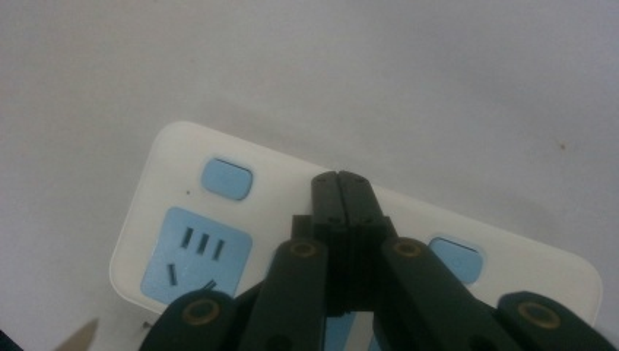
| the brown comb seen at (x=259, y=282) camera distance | not in this picture |
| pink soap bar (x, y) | no pink soap bar in view |
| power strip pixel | (x=183, y=146) |
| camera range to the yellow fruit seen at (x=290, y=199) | no yellow fruit in view |
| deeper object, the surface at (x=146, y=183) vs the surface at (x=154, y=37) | the surface at (x=154, y=37) |
